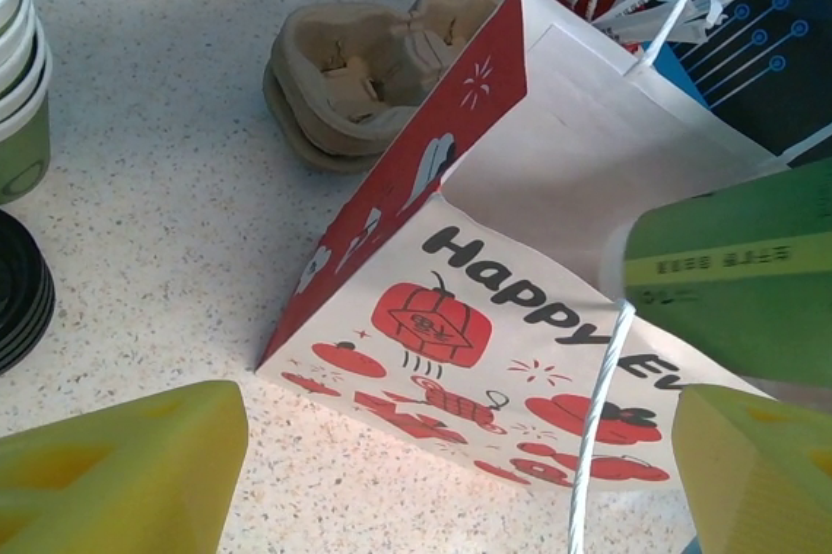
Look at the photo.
Is the claw currently positioned left of the cup @ (x=18, y=152)? (Y/N)
Answer:
N
Is the gift bag @ (x=445, y=320) situated farther than 81 millimeters from the tips of the gripper's fingers, straight-line? (Y/N)
Answer:
Y
To drag the gift bag @ (x=445, y=320) across to the cup @ (x=18, y=152), does it go up or down in the image?
Answer:
up
Picture the gripper moving 100 millimeters forward the way it points: would its fingertips end up short of the cup @ (x=18, y=152)? (Y/N)
Answer:
Y
